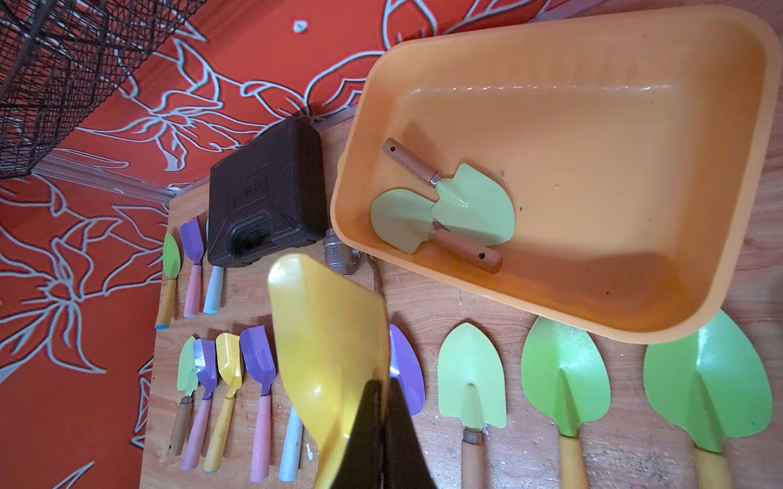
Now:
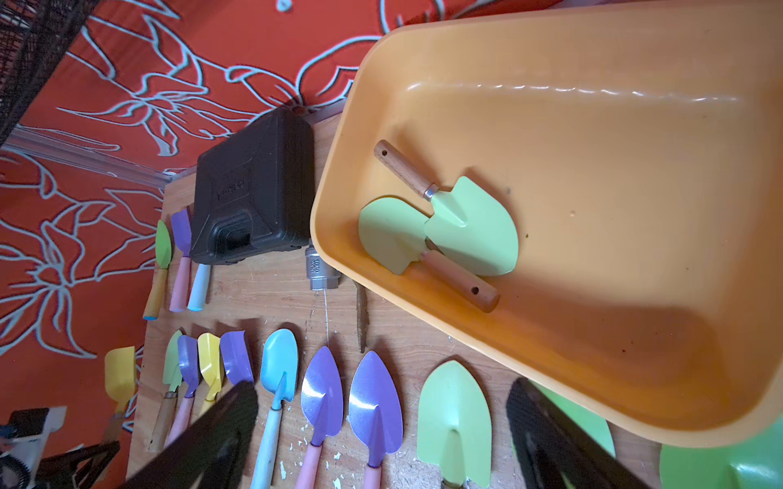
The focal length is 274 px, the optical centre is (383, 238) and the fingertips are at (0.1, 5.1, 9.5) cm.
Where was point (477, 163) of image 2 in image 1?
[473, 152]
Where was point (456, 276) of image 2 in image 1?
[464, 247]
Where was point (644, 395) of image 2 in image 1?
[626, 320]
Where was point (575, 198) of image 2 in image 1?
[557, 174]
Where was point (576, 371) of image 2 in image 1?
[573, 309]
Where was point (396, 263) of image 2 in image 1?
[408, 243]
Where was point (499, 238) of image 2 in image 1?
[498, 213]
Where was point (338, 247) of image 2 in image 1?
[356, 233]
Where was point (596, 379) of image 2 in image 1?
[588, 314]
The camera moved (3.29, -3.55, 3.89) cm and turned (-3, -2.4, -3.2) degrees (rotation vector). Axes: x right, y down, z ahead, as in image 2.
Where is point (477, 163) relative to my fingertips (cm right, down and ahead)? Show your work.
In image 1: (473, 152)
Lens distortion: small, but non-square pixels can throw off triangulation
Depth ~ 29.5 cm
Right of the camera ~ 10.1 cm
Down from the camera ~ -7.5 cm
Offset = (right, down, depth) - fingertips = (10.1, -7.5, 29.5) - (0.1, 5.1, 9.5) = (10.0, -12.6, 20.0) cm
Would closing now pinch that exact spot? no
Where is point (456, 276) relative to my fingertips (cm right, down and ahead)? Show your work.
In image 1: (464, 247)
Lens distortion: small
Corrected for the turn = (464, 247) rotated by (3, 2.4, 3.2) degrees = (476, 238)
Shift in y = 238 - 276 = -38 px
Pixels from centre = 238 - 238 = 0 px
Depth = (focal length * move down - pixels from centre * move ahead) / shift = (274 * (-3.55) - 0 * 3.89) / (-38) = (-972.7 - 0) / (-38) = -972.7 / (-38) = 25.6 cm
Right of the camera ~ 6.9 cm
Down from the camera ~ 3.3 cm
Offset = (right, down, depth) - fingertips = (6.9, 3.3, 25.6) - (0.1, 5.1, 9.5) = (6.8, -1.8, 16.1) cm
Would closing now pinch that exact spot? no
